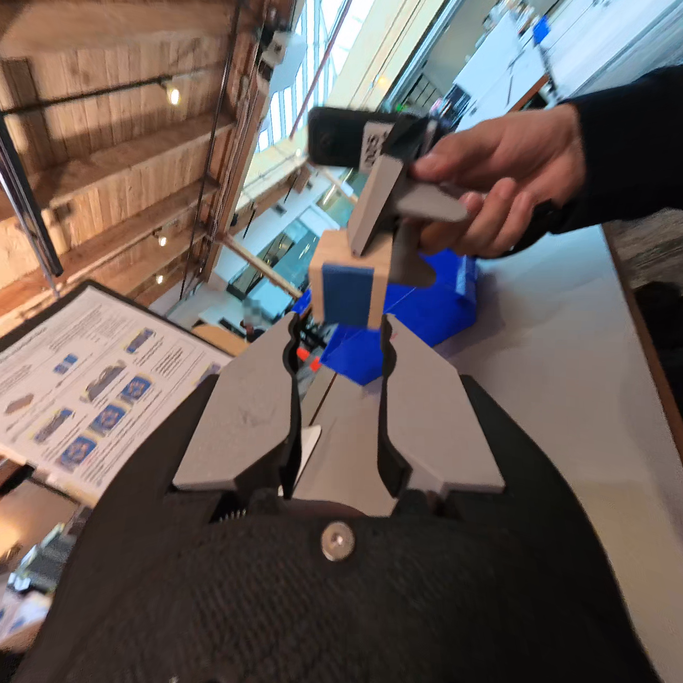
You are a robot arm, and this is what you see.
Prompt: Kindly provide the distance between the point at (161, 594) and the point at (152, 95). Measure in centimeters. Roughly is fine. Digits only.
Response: 465

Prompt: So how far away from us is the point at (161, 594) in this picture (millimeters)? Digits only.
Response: 43

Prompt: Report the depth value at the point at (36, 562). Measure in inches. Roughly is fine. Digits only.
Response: 52

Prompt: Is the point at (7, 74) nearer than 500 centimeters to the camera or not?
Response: Yes

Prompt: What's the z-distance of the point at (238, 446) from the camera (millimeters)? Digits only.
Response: 70

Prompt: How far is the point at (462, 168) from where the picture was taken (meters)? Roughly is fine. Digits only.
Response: 0.19

